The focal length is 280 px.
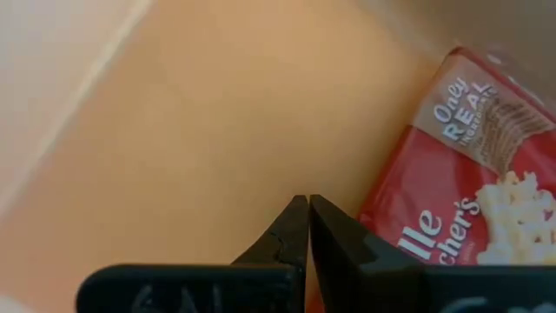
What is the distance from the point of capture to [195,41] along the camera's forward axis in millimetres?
103

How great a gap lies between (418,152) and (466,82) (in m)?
0.04

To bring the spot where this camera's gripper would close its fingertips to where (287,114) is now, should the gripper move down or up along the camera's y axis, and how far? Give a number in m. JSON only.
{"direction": "up", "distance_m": 0.036}

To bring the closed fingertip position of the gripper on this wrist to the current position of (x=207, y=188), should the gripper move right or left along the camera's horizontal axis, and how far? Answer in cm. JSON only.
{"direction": "left", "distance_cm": 3.9}

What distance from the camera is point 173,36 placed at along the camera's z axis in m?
0.10

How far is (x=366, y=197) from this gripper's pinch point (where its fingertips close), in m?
0.03

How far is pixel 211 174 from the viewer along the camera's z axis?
110 millimetres

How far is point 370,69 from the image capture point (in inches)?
4.65

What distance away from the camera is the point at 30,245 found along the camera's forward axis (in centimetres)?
10.2

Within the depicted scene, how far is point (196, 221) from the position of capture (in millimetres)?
112

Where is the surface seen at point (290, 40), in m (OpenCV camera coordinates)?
(0.005, -0.047, 0.111)

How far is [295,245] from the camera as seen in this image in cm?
6.5

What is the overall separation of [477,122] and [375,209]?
57 millimetres

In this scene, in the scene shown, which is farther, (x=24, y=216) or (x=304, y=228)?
(x=24, y=216)

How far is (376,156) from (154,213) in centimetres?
9.5

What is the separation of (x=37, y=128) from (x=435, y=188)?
0.15m

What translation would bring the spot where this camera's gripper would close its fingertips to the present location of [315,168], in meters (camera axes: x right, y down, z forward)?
(0.005, -0.014, 0.008)

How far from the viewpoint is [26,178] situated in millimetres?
101

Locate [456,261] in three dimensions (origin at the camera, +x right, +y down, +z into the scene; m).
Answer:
(0.072, 0.042, 0.113)

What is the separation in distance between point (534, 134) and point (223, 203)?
0.13 meters

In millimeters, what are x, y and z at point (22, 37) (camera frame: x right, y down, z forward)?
(-85, -40, 92)

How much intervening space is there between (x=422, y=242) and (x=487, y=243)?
3.0cm

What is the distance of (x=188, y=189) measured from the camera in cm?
11.0

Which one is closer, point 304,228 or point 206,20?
point 304,228
